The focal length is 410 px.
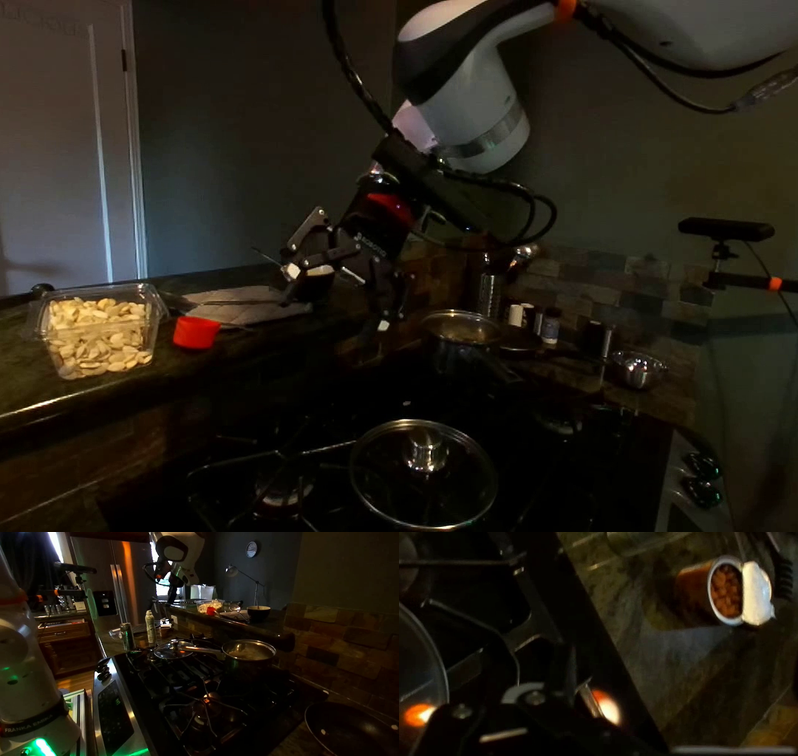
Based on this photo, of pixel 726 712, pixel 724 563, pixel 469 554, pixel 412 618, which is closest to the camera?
pixel 412 618

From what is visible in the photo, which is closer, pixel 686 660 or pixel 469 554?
pixel 469 554

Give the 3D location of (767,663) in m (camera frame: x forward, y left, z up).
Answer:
(0.660, -0.272, -0.032)

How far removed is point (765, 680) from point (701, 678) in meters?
0.14

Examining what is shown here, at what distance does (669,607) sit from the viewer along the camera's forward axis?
54.8 centimetres

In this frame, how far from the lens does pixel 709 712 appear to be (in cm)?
58.7

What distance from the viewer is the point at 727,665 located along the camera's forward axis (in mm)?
610

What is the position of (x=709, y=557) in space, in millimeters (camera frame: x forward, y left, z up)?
(587, -163, 128)

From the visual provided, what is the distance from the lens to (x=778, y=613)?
26.72 inches

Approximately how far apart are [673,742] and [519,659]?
0.26m

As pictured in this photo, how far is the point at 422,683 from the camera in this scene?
0.31 m

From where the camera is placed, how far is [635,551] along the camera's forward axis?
1.561 feet

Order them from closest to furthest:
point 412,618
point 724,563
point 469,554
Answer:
point 412,618 < point 469,554 < point 724,563

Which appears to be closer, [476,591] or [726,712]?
[476,591]

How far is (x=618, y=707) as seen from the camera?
49.2 centimetres

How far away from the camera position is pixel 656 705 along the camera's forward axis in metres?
0.54

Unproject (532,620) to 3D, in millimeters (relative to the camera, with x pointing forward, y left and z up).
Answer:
(391, 63, 23)

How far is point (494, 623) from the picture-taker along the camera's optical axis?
0.41m

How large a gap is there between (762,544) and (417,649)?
56.2 cm

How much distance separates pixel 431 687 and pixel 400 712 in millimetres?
27

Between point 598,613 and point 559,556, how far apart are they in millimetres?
84

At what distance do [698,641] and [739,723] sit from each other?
0.15 meters
